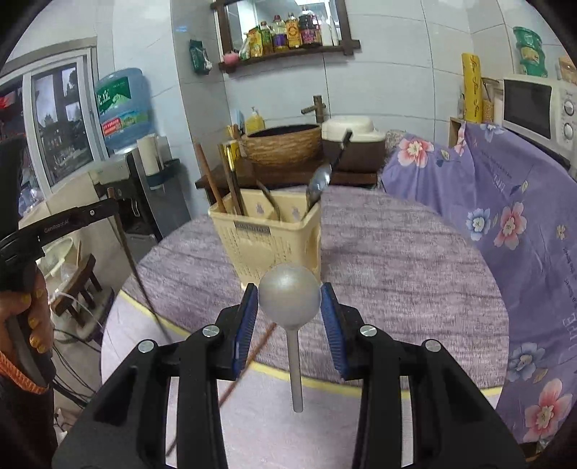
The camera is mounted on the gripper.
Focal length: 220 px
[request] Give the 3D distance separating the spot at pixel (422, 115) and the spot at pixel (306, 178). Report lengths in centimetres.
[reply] 79.2
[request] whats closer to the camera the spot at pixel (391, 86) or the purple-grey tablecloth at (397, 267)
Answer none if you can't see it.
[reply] purple-grey tablecloth at (397, 267)
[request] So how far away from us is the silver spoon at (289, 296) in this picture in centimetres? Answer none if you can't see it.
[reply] 11.4
